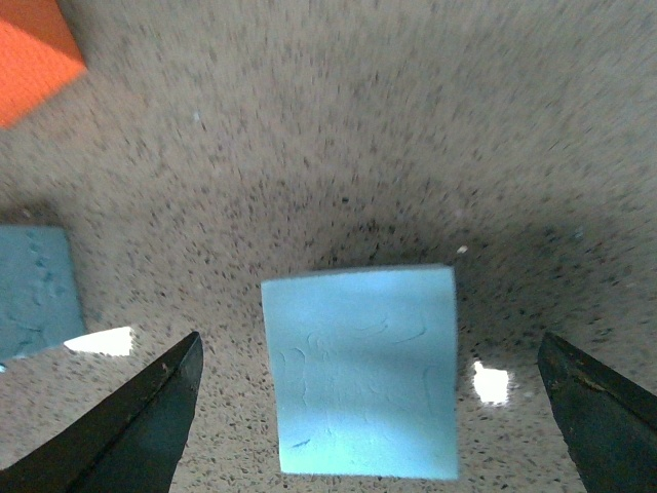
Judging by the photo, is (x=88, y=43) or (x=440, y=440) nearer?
(x=440, y=440)

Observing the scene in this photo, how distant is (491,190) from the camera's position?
163 mm

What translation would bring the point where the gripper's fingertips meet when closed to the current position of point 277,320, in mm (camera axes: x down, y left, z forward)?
(-2, 23, 22)

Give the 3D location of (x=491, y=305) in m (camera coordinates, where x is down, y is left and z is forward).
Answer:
(0.022, -0.065, 0.164)

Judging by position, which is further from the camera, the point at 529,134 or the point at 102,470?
the point at 529,134

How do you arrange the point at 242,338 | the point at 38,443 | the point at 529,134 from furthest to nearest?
1. the point at 38,443
2. the point at 242,338
3. the point at 529,134

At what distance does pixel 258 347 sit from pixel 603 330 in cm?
14.2

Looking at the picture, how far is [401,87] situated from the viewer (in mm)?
170

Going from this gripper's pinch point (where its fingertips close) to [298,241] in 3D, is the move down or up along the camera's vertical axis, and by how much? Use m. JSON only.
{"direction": "up", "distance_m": 0.027}

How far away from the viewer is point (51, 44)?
0.613 ft

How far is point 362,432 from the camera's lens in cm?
11.5

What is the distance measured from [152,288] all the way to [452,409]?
0.493ft

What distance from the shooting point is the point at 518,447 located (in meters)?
0.16

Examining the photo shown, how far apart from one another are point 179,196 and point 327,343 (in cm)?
11.6

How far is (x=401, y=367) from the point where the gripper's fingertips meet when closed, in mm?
21

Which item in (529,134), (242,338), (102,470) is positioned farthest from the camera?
(242,338)

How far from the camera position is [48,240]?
0.20 meters

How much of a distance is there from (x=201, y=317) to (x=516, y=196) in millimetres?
148

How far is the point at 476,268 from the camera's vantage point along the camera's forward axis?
0.17 meters

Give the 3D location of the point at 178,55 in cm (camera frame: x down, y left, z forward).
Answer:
(-9.3, 7.2, 19.3)

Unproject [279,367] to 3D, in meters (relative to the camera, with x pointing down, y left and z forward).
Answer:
(0.035, 0.015, 0.122)

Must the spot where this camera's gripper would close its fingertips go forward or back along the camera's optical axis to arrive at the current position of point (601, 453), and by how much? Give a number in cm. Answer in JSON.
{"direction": "back", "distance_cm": 2.0}

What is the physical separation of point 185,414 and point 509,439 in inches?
5.31

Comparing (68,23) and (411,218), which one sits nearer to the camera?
(411,218)

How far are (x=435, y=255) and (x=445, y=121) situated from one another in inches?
2.15

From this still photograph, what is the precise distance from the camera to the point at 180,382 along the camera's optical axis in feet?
0.28

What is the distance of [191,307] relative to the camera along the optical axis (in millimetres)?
194
